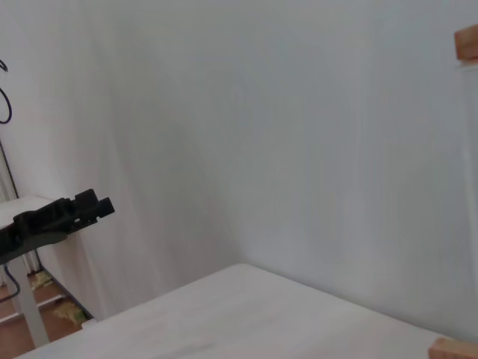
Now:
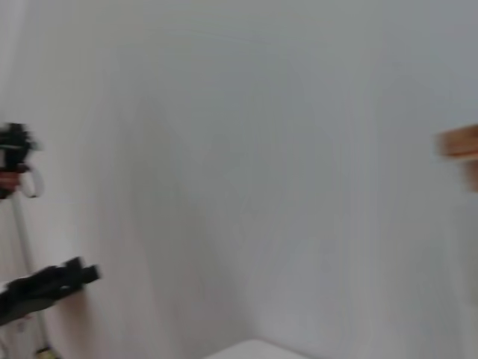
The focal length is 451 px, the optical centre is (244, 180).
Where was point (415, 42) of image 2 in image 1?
out of view
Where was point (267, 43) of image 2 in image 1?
out of view
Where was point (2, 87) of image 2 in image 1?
out of view
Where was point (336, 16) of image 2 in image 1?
out of view
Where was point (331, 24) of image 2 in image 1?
out of view
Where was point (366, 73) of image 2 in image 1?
out of view
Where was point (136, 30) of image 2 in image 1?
out of view
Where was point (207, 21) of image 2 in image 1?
out of view
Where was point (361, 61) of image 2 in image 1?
out of view
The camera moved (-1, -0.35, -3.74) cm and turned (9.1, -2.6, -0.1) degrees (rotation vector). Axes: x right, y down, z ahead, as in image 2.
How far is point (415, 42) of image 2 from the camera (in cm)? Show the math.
Same point in image 1: out of view, so can't triangulate
Depth by eye ≈ 37.5 cm
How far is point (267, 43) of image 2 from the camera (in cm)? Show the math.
Same point in image 1: out of view, so can't triangulate
Depth by eye ≈ 50.0 cm
